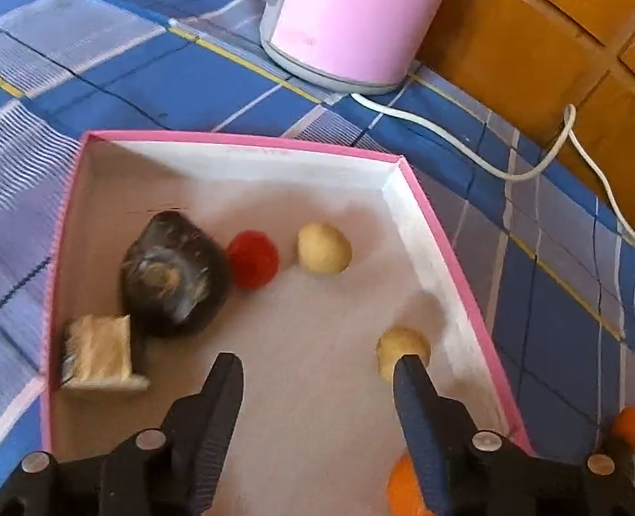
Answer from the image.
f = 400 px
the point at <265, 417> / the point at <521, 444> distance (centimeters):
11.8
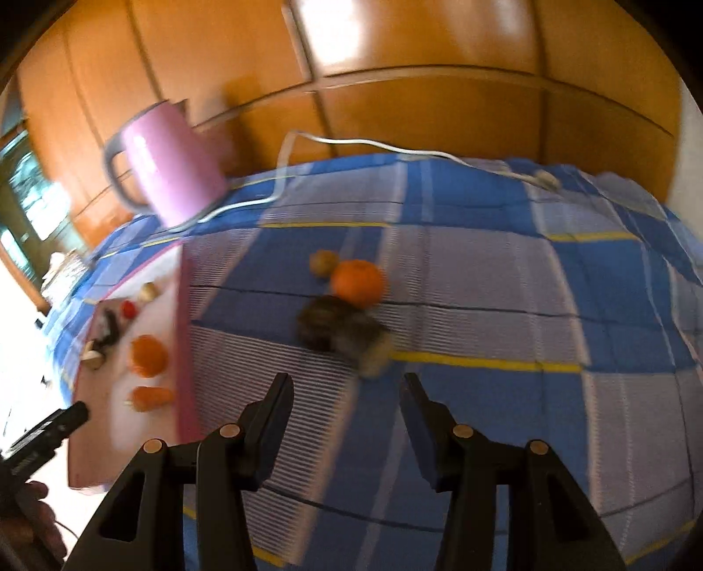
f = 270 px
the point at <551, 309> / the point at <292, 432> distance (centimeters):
21.5
